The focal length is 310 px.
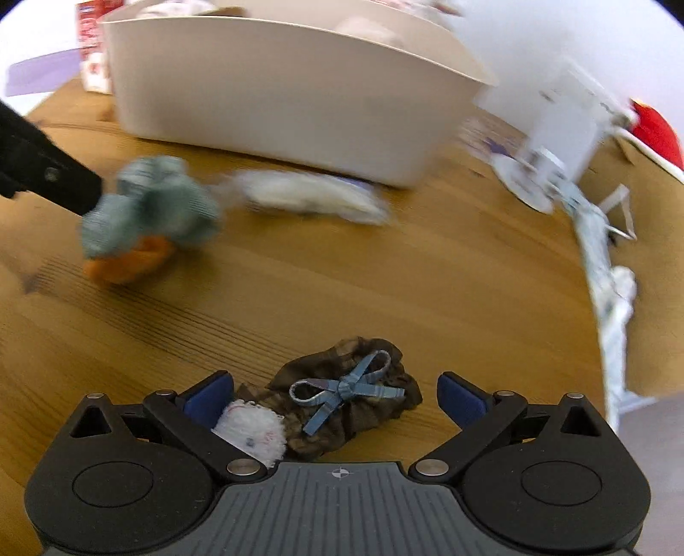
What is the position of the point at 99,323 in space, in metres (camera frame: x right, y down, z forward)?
(-0.129, 0.016, 0.142)

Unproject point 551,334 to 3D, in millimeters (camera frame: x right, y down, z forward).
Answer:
(183, 34, 230)

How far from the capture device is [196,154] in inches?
8.45

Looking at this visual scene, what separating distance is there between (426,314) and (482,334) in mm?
46

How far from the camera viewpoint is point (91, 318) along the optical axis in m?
0.142

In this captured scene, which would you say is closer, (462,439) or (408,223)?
(462,439)

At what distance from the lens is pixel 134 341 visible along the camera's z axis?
145 millimetres

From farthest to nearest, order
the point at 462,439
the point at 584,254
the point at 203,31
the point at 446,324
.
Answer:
1. the point at 584,254
2. the point at 446,324
3. the point at 203,31
4. the point at 462,439

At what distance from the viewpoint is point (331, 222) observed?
21.4cm

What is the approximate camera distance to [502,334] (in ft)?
0.696

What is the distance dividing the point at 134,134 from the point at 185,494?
0.259 metres

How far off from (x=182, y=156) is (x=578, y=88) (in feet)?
1.273

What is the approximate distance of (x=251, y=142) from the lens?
0.206 meters

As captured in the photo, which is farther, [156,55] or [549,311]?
[549,311]

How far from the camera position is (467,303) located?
21.5 cm

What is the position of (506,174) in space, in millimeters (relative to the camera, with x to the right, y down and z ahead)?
(196, -138, 319)

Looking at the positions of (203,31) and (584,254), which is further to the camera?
(584,254)

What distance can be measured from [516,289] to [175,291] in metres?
0.248

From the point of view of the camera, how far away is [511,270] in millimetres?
248

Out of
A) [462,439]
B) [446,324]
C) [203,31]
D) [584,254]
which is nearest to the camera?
[462,439]

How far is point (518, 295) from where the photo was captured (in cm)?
23.7

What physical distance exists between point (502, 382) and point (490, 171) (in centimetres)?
24.3

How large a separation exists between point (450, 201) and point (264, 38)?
0.200 metres
